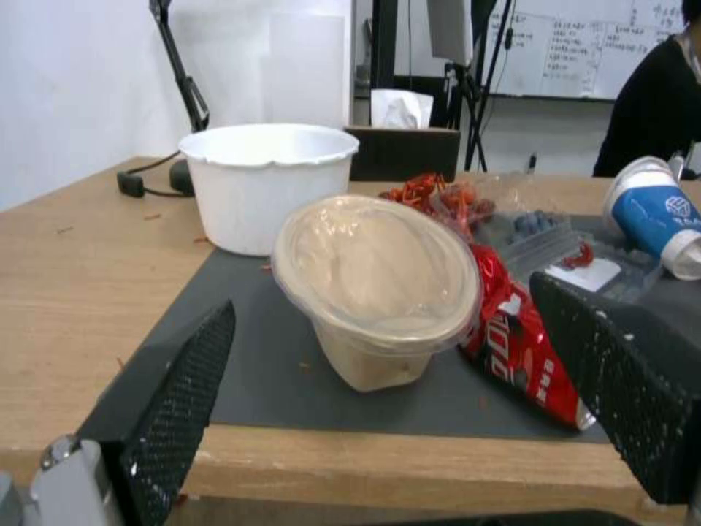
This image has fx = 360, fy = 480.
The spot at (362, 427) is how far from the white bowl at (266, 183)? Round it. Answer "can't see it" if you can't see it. 23 cm
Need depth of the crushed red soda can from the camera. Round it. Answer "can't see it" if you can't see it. 24 cm
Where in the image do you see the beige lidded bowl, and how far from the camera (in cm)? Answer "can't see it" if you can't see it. (376, 288), 28 cm
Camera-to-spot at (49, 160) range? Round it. 80 cm
